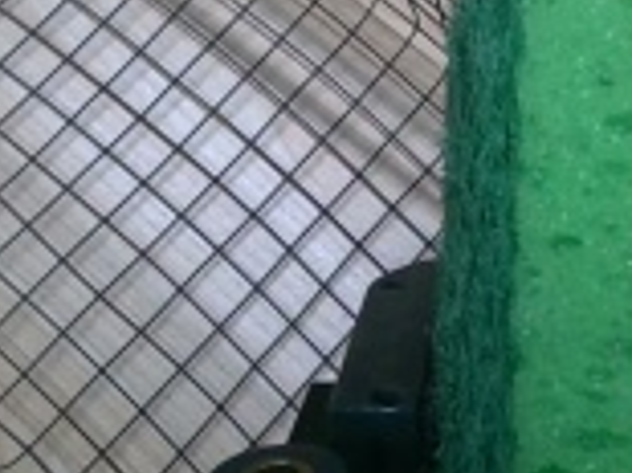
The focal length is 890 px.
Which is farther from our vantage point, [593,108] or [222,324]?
[222,324]

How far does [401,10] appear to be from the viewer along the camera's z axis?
23.7 centimetres

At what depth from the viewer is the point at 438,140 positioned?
0.733 ft

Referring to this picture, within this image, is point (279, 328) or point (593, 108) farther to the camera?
point (279, 328)

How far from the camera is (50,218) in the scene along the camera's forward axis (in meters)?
0.233

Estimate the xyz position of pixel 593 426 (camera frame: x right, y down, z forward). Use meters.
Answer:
(0.021, 0.014, 0.063)

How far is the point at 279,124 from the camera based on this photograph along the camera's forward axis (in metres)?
0.231

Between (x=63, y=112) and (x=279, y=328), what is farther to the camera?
(x=63, y=112)

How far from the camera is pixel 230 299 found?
0.721 ft

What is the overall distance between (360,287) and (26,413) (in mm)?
82

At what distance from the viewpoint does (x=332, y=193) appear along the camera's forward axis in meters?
0.224

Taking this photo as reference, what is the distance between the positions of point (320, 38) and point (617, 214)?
179mm

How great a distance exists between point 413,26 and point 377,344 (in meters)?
0.160

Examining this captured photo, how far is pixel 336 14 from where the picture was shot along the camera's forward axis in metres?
0.239

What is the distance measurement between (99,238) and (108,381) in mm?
35

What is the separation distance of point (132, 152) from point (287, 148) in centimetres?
3.8

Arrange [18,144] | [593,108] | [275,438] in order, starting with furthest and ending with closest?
[18,144] > [275,438] > [593,108]

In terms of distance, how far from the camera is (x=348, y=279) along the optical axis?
218mm

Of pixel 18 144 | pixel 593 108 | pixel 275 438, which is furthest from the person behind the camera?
pixel 18 144

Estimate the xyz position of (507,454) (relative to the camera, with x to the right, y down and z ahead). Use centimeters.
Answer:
(1.5, 1.6, 6.5)

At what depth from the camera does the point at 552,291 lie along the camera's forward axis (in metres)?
0.066

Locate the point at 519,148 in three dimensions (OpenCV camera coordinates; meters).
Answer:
(0.016, -0.007, 0.068)

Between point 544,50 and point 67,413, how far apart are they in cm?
17.4
